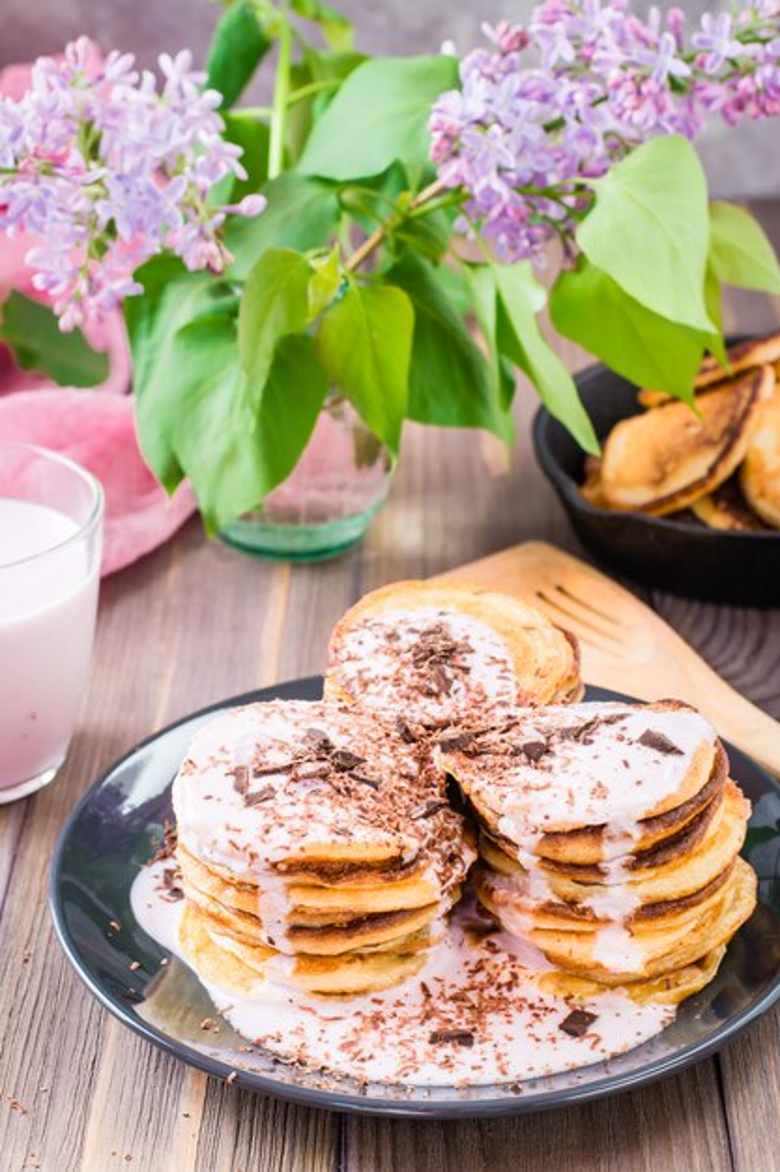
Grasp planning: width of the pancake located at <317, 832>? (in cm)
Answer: 9.8 cm
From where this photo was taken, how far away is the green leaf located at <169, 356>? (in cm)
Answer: 108.4 cm
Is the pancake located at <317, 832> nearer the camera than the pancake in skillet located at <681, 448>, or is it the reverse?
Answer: The pancake
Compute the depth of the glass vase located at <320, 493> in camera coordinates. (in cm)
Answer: 116.8 cm
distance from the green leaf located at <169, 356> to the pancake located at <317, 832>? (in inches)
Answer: 12.3 in
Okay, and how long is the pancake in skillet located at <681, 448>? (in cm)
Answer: 8.9 cm
